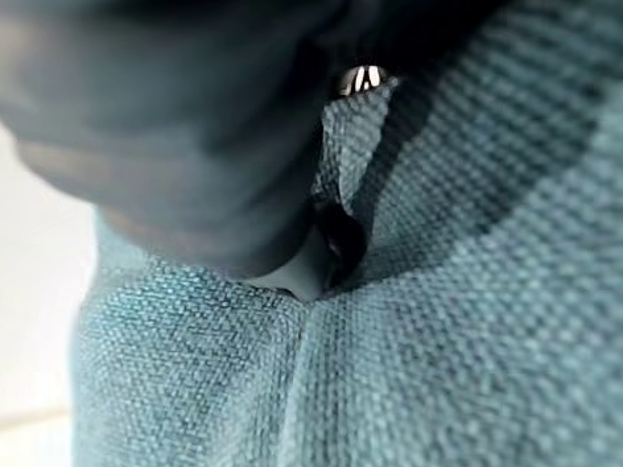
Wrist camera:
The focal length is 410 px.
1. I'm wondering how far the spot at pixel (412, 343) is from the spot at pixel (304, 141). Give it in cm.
4 centimeters
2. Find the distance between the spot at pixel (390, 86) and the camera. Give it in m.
0.09 meters
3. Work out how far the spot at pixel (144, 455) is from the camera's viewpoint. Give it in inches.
4 inches
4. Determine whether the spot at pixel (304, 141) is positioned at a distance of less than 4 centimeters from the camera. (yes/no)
no
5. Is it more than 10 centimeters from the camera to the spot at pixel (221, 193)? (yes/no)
no
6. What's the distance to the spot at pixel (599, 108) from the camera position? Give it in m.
0.06 meters
